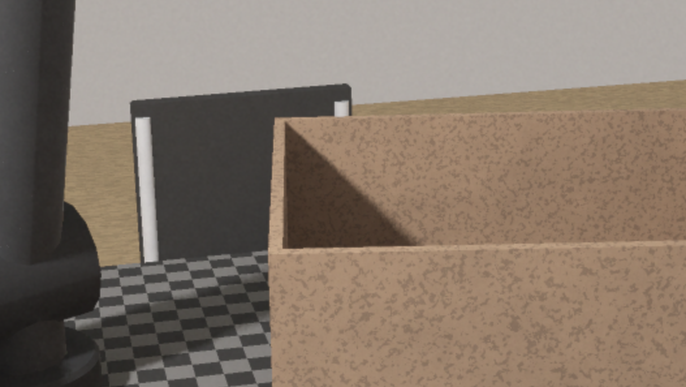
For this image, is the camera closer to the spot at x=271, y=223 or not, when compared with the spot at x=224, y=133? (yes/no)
Yes.

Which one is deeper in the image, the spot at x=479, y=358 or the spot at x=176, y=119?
spot at x=176, y=119

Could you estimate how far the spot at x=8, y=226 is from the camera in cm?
86.9

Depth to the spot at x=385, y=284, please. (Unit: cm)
66.4

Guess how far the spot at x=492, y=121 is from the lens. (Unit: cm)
94.1

